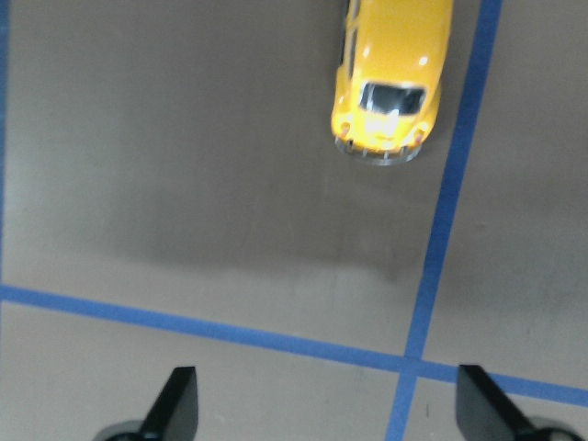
To get the tool pointing straight at the car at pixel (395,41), which way do I go and by how much?
A: right: 2.8 cm, down: 12.9 cm
B: right: 2.8 cm, up: 12.9 cm
C: left: 2.8 cm, down: 12.9 cm
D: left: 2.8 cm, up: 12.9 cm
=> B
How far must I push the gripper forward so the fingertips line up with the car?
A: 3.8 cm
B: 2.5 cm
=> B
